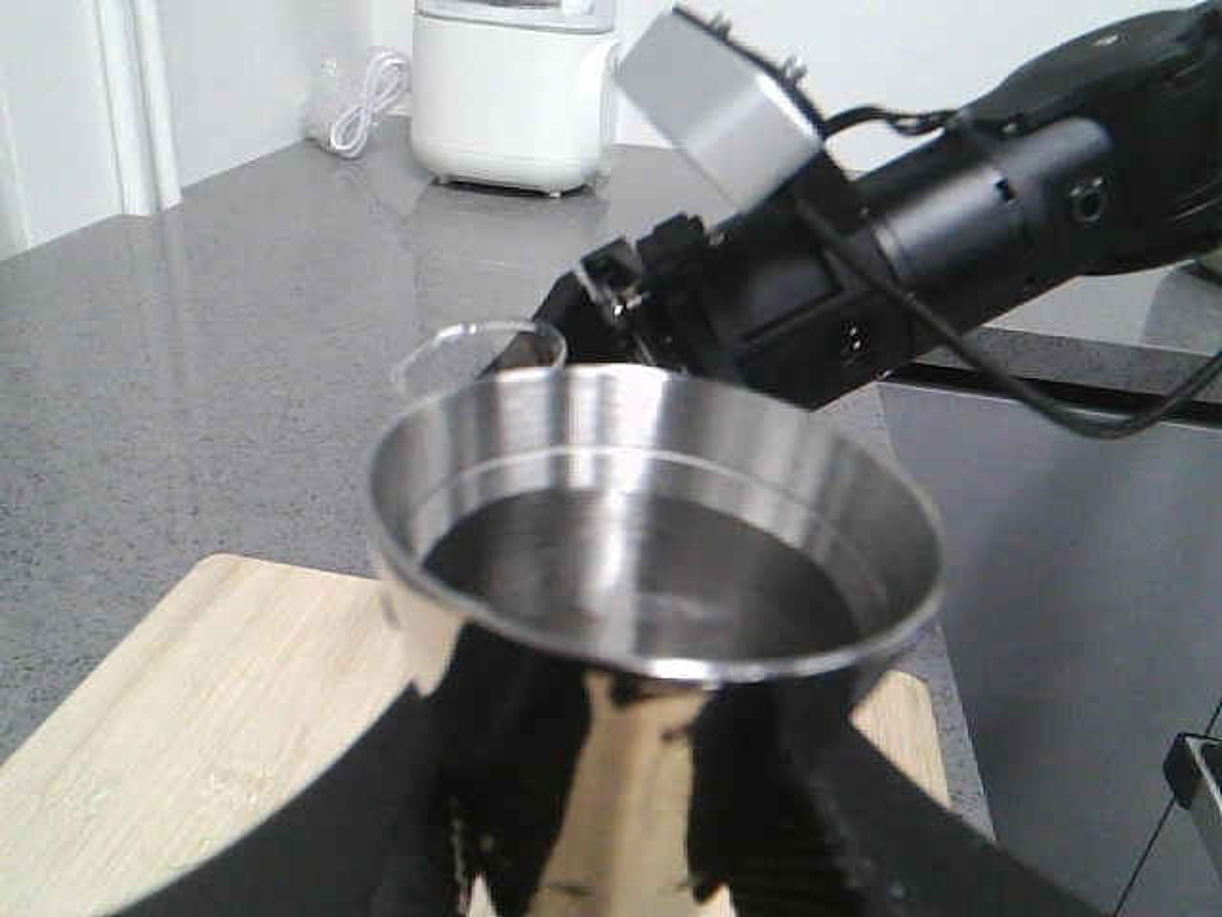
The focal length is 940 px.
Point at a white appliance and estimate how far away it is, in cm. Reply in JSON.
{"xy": [510, 77], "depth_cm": 92.5}
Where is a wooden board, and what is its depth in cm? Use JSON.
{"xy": [260, 667], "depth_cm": 31.8}
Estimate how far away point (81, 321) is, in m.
0.60
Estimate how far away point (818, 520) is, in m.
0.10
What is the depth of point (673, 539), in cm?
11.1
